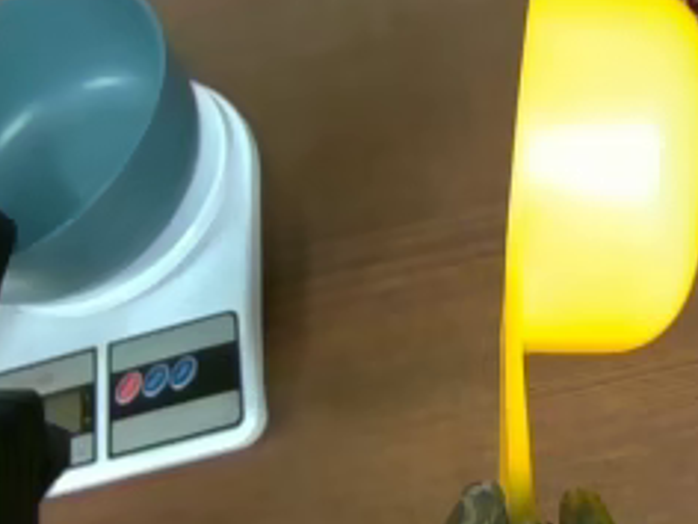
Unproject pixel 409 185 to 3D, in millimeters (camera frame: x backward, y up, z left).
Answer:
(-496, 40, -33)

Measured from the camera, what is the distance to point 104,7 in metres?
0.505

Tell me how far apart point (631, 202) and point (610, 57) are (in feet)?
0.065

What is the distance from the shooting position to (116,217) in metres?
0.444

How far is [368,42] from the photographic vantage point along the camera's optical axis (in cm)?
55.4

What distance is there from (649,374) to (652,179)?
0.299 meters

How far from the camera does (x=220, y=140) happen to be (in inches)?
19.93

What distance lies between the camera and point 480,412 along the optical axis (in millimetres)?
425

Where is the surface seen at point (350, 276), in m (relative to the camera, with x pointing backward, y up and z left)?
(-0.485, -0.007, -0.003)

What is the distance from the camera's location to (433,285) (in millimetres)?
464

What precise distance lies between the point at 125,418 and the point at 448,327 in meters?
0.155

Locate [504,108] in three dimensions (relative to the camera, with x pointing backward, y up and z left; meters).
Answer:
(-0.494, 0.080, -0.082)

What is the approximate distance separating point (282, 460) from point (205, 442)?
0.035 m

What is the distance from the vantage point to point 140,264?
1.585 ft

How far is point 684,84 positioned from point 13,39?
47.1 centimetres

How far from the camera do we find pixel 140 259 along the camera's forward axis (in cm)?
48.1

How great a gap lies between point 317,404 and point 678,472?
0.168m

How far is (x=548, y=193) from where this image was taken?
0.122 metres
